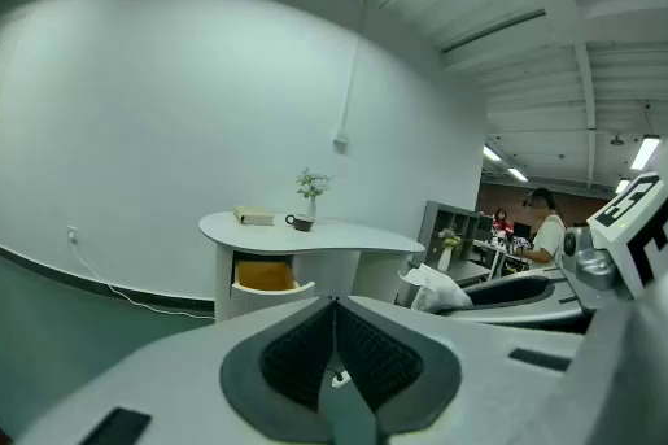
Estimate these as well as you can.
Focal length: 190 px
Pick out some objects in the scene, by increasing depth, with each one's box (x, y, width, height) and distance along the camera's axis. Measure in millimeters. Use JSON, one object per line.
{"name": "white plastic bag", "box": [401, 265, 71, 48], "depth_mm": 129}
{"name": "white chair", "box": [230, 276, 85, 41], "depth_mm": 486}
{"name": "beige book", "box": [233, 205, 41, 21], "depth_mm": 844}
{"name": "dark coffee mug", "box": [285, 214, 29, 17], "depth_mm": 943}
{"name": "grey shelf unit", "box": [412, 201, 69, 66], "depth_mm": 1716}

